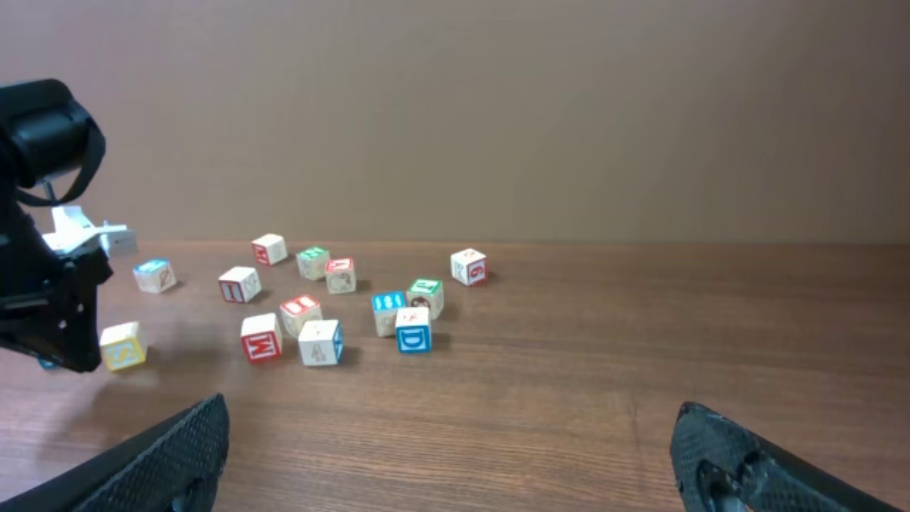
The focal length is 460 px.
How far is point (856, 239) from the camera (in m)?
0.56
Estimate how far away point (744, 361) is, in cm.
37.6
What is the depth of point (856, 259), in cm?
51.9
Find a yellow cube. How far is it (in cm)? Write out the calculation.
Position in the image: (122, 346)
Opposite edges: (117, 324), (129, 367)
Apparent size = sqrt((129 - 117)**2 + (367 - 324)**2) = 45 px
True size ~ 4.1 cm
Depth = focal length * true size / apparent size = 460 * 4.1 / 45 = 41.9 cm
